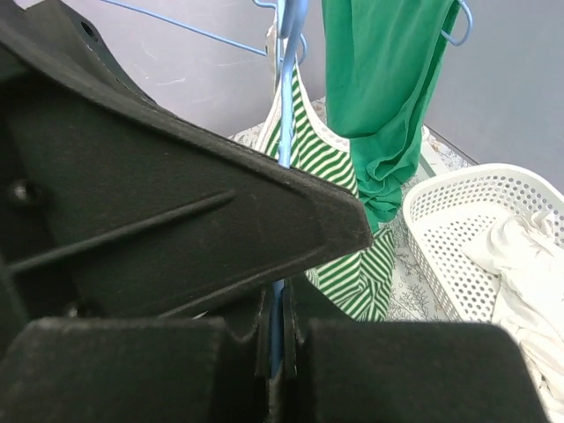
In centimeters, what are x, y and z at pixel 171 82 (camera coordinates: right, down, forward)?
(-22.0, -26.3, 68.2)

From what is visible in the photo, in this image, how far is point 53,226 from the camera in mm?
79

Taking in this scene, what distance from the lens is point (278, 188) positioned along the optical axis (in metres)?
0.081

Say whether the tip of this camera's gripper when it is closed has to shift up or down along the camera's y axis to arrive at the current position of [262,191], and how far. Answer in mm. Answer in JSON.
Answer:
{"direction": "up", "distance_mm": 25}

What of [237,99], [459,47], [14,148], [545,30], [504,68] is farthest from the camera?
[237,99]

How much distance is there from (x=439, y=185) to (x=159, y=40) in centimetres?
54.9

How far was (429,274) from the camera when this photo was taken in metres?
0.508

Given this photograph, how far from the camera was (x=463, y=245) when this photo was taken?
1.865 feet

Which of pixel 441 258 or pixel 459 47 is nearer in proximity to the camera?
pixel 441 258

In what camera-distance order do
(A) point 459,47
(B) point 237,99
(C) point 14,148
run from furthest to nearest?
(B) point 237,99 → (A) point 459,47 → (C) point 14,148

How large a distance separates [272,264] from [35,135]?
0.198ft

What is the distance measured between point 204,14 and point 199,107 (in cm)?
18.5

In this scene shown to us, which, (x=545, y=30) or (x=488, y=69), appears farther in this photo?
(x=488, y=69)

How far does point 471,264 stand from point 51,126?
0.602 meters

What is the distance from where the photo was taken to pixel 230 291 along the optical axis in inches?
3.31

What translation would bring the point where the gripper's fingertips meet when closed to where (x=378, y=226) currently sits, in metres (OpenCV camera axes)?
(0.167, 0.001, 0.445)

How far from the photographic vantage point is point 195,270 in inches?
3.30

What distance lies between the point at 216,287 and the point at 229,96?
2.444 ft

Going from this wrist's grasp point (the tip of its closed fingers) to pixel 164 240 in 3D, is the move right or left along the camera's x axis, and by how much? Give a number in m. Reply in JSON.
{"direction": "left", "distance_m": 0.026}

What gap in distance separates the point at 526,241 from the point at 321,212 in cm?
56.9

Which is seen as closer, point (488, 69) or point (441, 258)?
point (441, 258)

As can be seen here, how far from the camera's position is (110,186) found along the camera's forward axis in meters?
0.078

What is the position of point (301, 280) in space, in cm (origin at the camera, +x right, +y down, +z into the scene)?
(0.6, 2.0, 10.7)

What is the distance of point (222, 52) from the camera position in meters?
0.692

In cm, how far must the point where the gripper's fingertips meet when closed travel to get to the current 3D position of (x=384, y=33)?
40.3

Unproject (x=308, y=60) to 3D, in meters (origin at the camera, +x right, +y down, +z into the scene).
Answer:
(0.062, -0.360, 0.800)

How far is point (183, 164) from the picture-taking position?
7.8 centimetres
